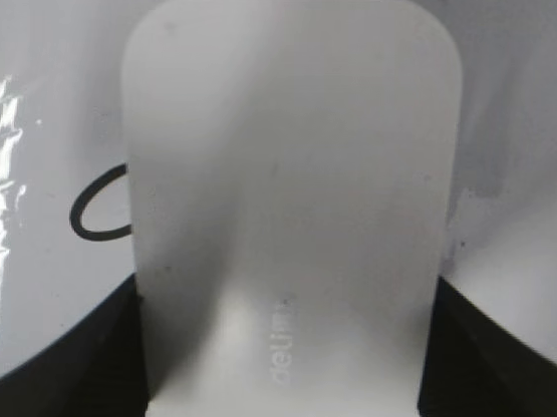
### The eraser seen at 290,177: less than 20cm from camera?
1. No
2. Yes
2

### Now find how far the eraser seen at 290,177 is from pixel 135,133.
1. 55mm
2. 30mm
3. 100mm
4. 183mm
2

